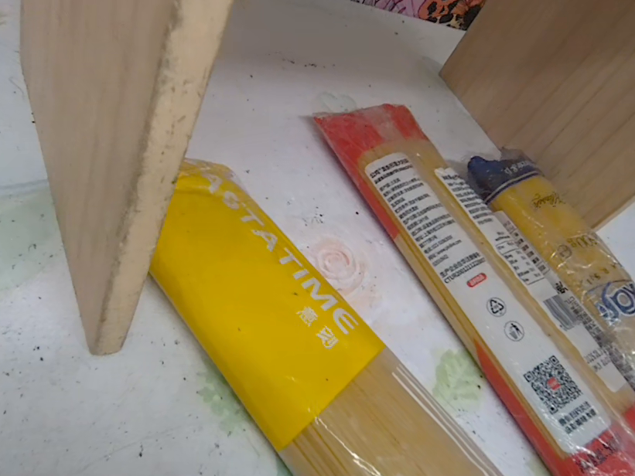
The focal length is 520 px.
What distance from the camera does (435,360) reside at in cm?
31.4

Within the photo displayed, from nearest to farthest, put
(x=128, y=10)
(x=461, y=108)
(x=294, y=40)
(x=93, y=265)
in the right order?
1. (x=128, y=10)
2. (x=93, y=265)
3. (x=294, y=40)
4. (x=461, y=108)

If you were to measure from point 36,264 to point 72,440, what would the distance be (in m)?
0.083

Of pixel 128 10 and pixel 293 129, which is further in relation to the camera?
pixel 293 129

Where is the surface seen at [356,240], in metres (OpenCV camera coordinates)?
(0.022, 0.001, 0.344)

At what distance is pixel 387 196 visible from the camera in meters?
0.348

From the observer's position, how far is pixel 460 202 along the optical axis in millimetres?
365

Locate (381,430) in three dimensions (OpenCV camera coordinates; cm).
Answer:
(2.6, 7.7, 23.0)

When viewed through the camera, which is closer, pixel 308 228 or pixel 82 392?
pixel 82 392

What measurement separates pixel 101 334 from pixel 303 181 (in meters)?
0.181

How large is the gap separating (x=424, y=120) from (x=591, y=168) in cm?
13.2

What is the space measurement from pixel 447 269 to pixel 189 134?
22.0cm

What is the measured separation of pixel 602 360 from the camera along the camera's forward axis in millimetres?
336

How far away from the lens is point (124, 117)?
0.485ft

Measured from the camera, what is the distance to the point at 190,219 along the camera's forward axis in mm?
254

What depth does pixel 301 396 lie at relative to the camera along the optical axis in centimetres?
22.7

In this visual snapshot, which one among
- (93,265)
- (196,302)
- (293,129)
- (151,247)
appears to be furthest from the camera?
(293,129)

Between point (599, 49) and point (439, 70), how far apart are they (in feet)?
0.498

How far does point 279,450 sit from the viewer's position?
0.753 ft

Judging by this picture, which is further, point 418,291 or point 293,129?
point 293,129

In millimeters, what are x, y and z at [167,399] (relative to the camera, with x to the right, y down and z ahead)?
(-69, 68, 229)

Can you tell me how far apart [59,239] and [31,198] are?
28 mm

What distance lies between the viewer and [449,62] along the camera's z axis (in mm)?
524
